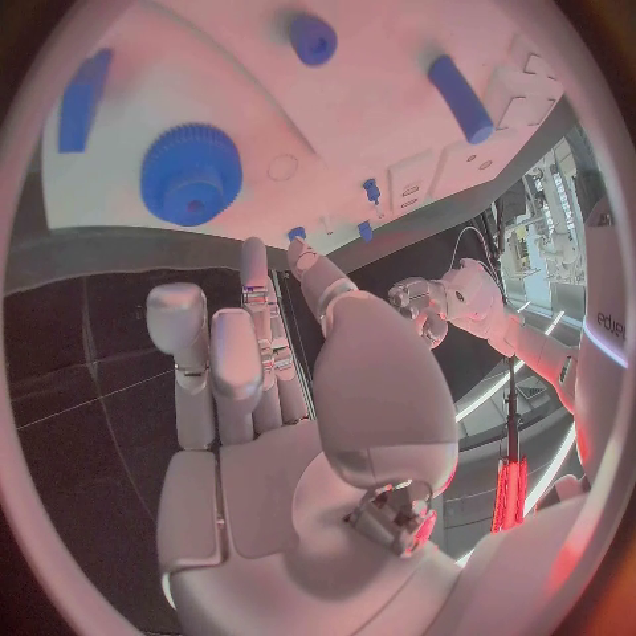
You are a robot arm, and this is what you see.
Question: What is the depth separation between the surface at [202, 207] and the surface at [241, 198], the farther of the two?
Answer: Roughly 0.04 meters.

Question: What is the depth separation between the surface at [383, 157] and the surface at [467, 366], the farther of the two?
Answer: Roughly 0.98 meters.

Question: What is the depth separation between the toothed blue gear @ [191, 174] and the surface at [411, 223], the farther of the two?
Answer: Roughly 0.29 meters.

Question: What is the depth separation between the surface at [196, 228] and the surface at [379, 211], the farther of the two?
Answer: Roughly 0.09 meters.

